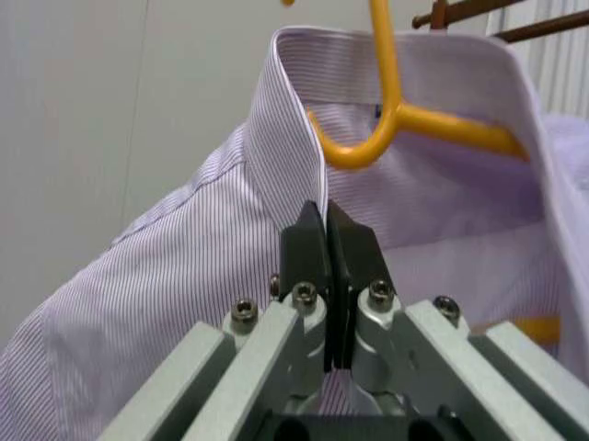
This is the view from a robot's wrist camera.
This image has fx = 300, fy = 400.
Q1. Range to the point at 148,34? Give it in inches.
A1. Its depth is about 20.8in.

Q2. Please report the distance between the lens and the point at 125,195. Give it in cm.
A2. Maybe 53.5cm.

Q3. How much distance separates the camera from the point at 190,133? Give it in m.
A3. The depth is 0.588m.

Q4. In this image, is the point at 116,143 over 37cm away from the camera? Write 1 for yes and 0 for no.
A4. 1

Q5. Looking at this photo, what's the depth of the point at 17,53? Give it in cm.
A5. The depth is 43.7cm.

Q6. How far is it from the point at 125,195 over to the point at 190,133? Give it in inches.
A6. 5.8in or so.

